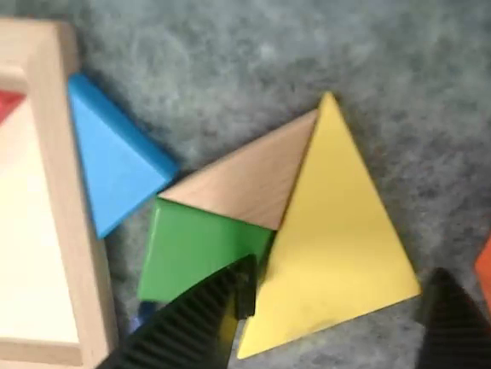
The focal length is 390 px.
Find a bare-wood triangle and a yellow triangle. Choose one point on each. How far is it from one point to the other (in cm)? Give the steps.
Bare-wood triangle: at (251, 184), depth ≈ 10.4 cm
Yellow triangle: at (340, 231), depth ≈ 11.1 cm
Difference across the image ≈ 2.8 cm
Depth difference = 11.1 − 10.4 = 0.7 cm
Straight-line distance = √(difference across the image² + depth difference²) = √(2.8² + 0.7²) = 2.9 cm
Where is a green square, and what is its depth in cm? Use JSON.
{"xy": [192, 248], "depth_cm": 11.6}
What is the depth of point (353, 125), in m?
0.103
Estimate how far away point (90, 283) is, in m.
0.121
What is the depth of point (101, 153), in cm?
10.2
